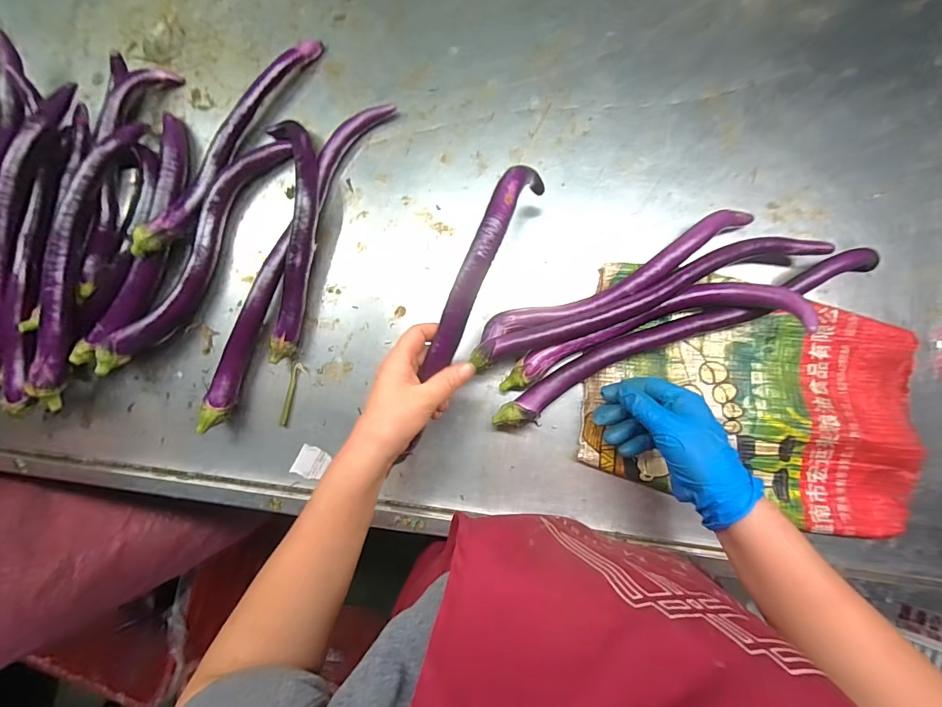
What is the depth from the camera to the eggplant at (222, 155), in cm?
47.0
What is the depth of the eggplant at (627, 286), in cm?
42.1
